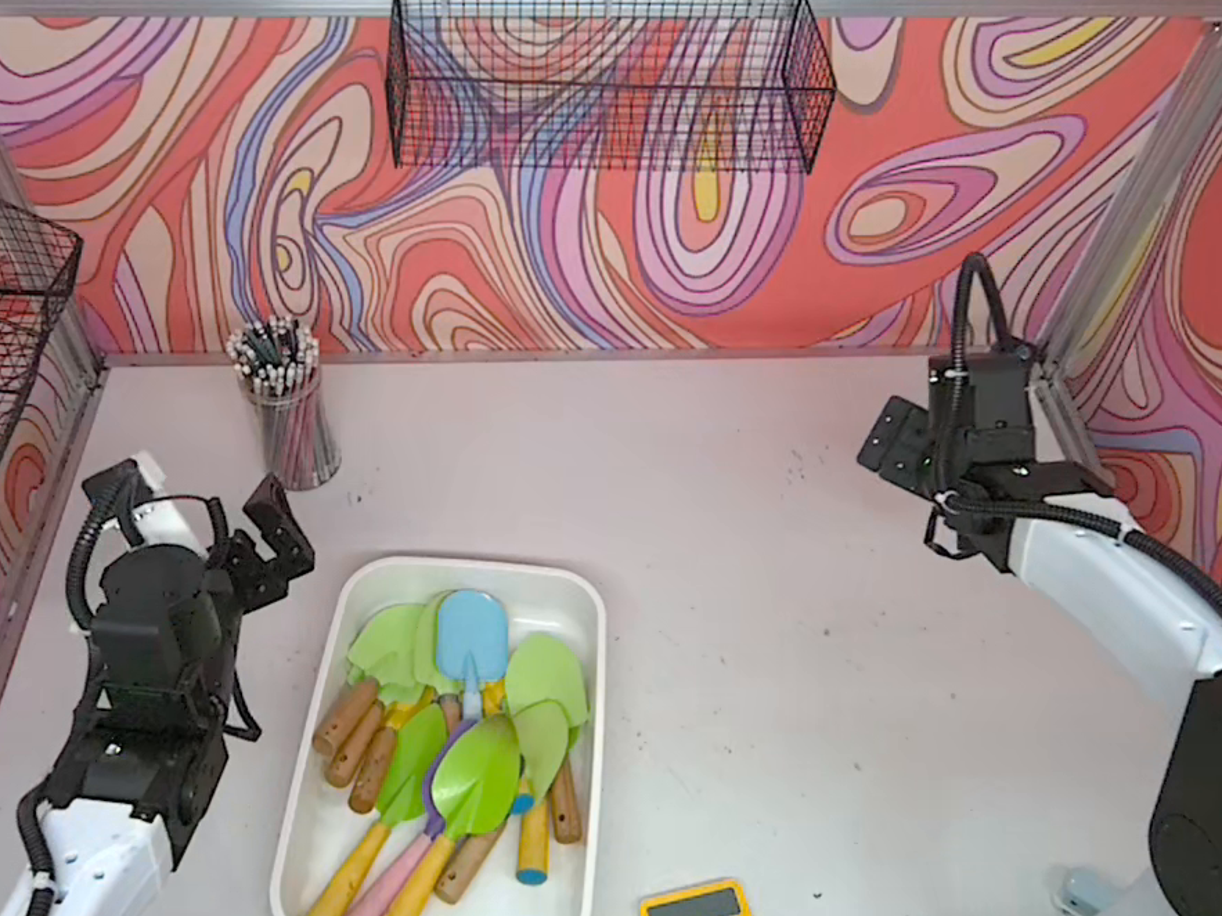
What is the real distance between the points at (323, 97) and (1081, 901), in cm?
98.1
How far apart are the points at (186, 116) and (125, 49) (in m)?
0.083
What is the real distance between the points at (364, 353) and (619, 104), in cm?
44.4
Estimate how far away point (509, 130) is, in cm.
103.8
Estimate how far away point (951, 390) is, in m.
0.705
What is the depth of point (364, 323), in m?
1.222
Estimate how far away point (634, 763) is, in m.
0.912
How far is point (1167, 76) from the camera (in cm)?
99.2
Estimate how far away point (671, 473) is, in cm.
111.6
